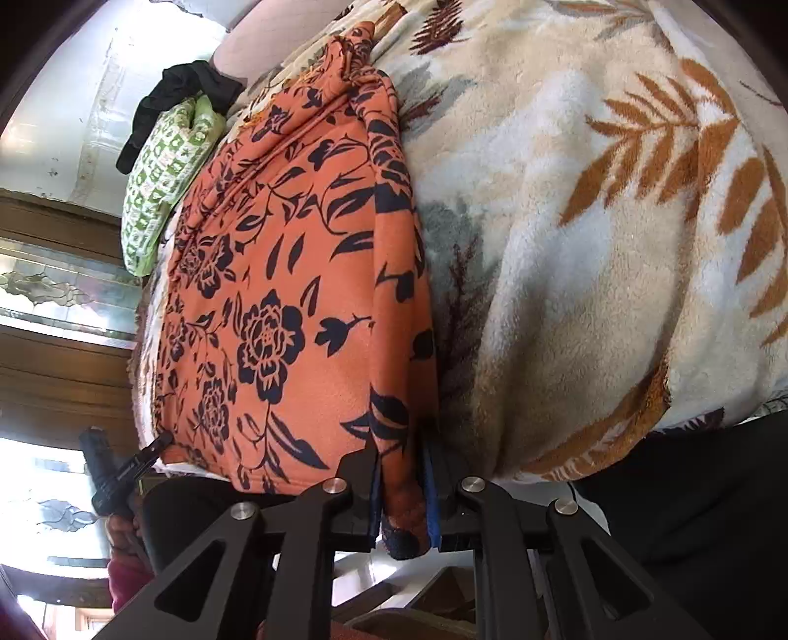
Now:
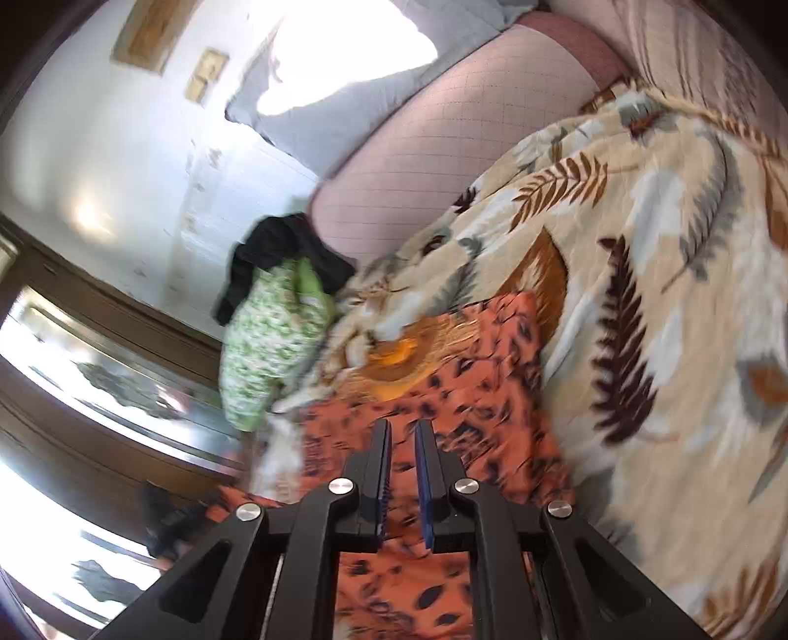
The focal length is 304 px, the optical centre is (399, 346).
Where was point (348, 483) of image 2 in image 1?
on the gripper
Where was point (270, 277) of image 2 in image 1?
[169, 113]
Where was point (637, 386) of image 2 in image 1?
[449, 28]
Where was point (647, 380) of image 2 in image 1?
[458, 21]
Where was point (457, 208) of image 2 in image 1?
[336, 20]
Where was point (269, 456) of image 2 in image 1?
[157, 287]
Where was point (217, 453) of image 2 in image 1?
[125, 330]
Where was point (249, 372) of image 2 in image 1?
[144, 200]
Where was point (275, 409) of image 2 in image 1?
[164, 236]
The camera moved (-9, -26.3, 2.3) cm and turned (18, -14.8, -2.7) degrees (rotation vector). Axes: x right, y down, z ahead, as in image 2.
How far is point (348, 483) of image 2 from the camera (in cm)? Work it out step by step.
Match in image 1: it moves with the camera, so can't triangulate
Depth ~ 7.9 cm
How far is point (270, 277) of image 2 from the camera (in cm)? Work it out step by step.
Match in image 1: (169, 113)
Lens distortion: too large to triangulate
Depth ~ 67.8 cm
